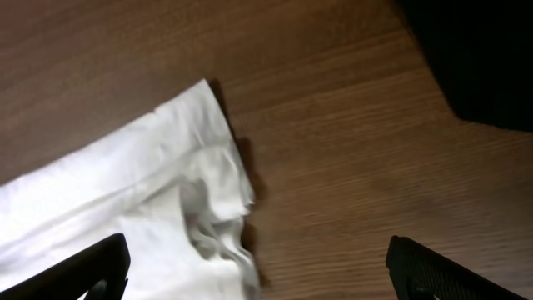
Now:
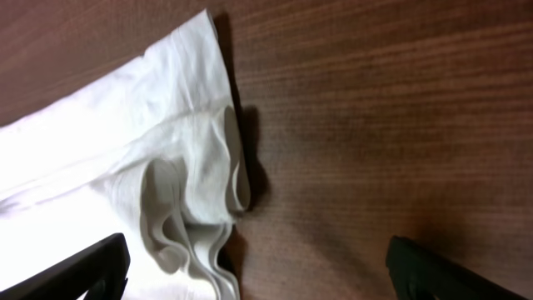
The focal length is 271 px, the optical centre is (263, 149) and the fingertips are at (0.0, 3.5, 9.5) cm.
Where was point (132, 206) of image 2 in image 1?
[175, 217]
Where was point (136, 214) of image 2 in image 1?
[179, 222]
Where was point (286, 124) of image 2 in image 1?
[269, 145]
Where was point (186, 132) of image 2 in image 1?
[202, 160]
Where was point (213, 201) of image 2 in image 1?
[232, 202]
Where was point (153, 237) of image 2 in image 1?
[191, 237]
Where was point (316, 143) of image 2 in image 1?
[290, 153]
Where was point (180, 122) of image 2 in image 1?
[196, 154]
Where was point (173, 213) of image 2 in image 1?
[201, 218]
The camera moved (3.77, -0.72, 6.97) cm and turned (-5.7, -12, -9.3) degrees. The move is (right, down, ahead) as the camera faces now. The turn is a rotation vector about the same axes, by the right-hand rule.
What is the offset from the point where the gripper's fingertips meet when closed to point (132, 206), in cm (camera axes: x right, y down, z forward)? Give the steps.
Same point in image 1: (175, 217)
Lens distortion: small
Without the rotation = (175, 217) rotated by (5.7, 12, 9.3) degrees = (228, 177)
Parallax in x = 228 - 132 = 96 px
Pixels from centre = 228 - 263 = -35 px
Depth = (focal length * move right - pixels from centre * move ahead) / parallax = (271 * 3.77 - (-35) * 6.97) / 96 = (1021.67 - (-243.95)) / 96 = 1265.62 / 96 = 13.2 cm
Right of the camera = (x - centre x) * depth / focal length = (132 - 263) * 13.2 / 271 = -6.4 cm
Down from the camera = (y - centre y) * depth / focal length = (206 - 149) * 13.2 / 271 = 2.8 cm
Offset = (right, down, depth) - fingertips = (-6.4, 2.8, 13.2) - (0.0, 3.5, 9.5) = (-6.4, -0.7, 3.7) cm
If I closed now, would that point be between the fingertips? no
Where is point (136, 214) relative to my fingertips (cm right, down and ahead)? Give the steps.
Same point in image 1: (179, 222)
Lens distortion: small
Without the rotation = (179, 222) rotated by (5.7, 12, 9.3) degrees = (231, 182)
Parallax in x = 231 - 136 = 95 px
Pixels from centre = 231 - 263 = -32 px
Depth = (focal length * move right - pixels from centre * move ahead) / parallax = (271 * 3.77 - (-32) * 6.97) / 95 = (1021.67 - (-223.04)) / 95 = 1244.71 / 95 = 13.1 cm
Right of the camera = (x - centre x) * depth / focal length = (136 - 263) * 13.1 / 271 = -6.1 cm
Down from the camera = (y - centre y) * depth / focal length = (214 - 149) * 13.1 / 271 = 3.1 cm
Offset = (right, down, depth) - fingertips = (-6.1, 3.1, 13.1) - (0.0, 3.5, 9.5) = (-6.1, -0.4, 3.6) cm
If I closed now, would that point be between the fingertips? no
